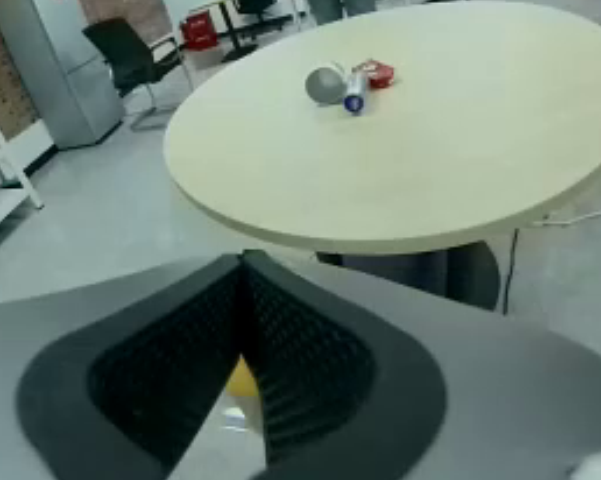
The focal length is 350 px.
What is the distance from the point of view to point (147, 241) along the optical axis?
65.87 inches

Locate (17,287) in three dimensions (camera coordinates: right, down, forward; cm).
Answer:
(-139.5, 36.6, 158.1)

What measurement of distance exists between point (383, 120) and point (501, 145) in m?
0.190

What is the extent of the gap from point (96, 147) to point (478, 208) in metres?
3.065

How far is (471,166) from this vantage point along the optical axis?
0.425 m

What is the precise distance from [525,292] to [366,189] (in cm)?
91.2

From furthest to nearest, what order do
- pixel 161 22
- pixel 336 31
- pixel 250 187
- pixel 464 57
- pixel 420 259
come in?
pixel 161 22
pixel 420 259
pixel 336 31
pixel 464 57
pixel 250 187

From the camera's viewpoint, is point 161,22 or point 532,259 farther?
point 161,22

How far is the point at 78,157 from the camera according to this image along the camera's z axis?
2.629 m

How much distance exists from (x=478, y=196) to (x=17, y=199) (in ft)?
8.351

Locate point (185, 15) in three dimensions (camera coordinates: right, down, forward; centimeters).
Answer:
(-180.1, -341.3, 453.5)

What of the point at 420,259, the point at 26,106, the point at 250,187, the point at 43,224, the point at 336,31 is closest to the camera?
the point at 250,187

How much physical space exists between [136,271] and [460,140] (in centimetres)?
145.8

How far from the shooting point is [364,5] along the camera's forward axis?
5.985 ft

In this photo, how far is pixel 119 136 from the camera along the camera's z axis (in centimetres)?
274.1

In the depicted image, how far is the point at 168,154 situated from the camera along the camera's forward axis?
639 millimetres

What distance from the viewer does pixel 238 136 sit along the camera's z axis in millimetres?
631

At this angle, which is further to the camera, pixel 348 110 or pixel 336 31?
pixel 336 31

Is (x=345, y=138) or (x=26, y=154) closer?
(x=345, y=138)

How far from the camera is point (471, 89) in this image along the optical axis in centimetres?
54.0

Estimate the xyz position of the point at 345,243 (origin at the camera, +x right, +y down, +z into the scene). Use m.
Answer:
(0.049, 0.005, 0.408)

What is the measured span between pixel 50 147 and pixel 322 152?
10.780 ft

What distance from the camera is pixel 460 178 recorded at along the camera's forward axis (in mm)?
418
